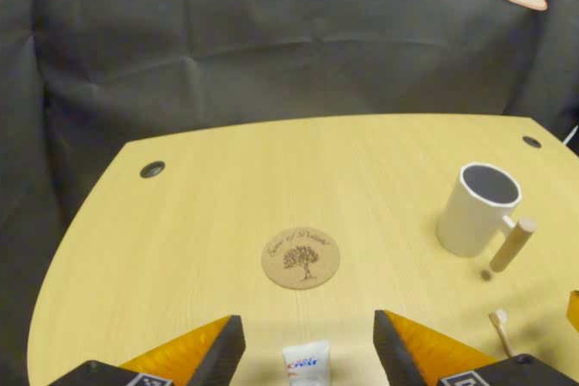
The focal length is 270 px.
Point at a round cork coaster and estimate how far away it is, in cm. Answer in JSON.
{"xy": [300, 259], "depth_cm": 33.9}
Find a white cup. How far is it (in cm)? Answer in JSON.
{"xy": [472, 203], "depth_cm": 27.4}
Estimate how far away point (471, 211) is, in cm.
28.0
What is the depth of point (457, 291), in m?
0.276
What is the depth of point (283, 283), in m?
0.307
